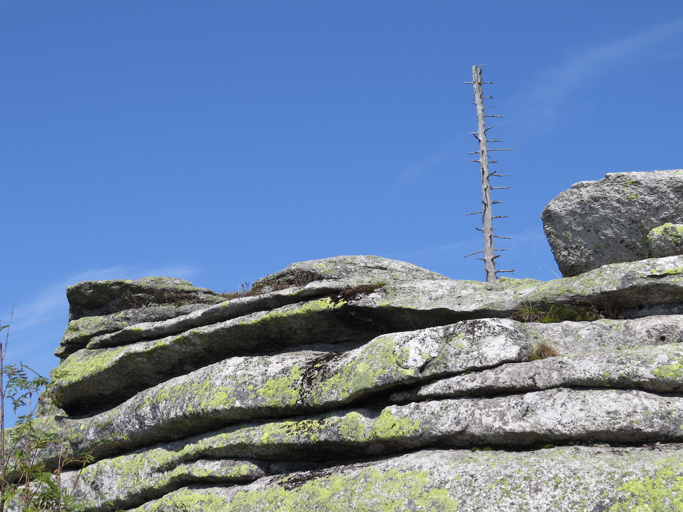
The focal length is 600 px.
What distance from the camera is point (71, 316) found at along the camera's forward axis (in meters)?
21.1

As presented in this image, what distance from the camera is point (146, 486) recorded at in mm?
14500

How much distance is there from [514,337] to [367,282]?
4.59m

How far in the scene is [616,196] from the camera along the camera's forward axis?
548 inches

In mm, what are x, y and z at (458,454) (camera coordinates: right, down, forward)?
(2067, 3506, 10523)

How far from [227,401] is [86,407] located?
6.99 metres

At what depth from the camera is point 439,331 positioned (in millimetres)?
12148

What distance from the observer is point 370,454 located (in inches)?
468

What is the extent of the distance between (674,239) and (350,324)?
758 cm

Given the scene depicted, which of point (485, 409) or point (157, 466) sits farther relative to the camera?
point (157, 466)

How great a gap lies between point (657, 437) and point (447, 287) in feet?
18.9

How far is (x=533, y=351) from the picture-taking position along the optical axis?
455 inches

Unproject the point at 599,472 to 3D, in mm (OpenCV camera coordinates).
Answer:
(3880, 3262, 8969)

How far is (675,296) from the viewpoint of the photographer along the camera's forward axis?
12.0 metres

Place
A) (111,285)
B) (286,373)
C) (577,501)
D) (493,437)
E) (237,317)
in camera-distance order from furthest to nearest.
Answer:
(111,285)
(237,317)
(286,373)
(493,437)
(577,501)

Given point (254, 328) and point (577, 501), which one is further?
point (254, 328)

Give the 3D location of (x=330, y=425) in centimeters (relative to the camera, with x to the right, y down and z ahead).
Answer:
(-21, 344, 1205)

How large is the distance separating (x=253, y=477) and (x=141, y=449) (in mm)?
4445

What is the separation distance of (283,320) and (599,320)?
7361mm

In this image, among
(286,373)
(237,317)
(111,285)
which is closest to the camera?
(286,373)

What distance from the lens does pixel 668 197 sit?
44.7ft

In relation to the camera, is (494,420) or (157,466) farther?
(157,466)

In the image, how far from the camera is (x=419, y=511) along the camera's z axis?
980cm
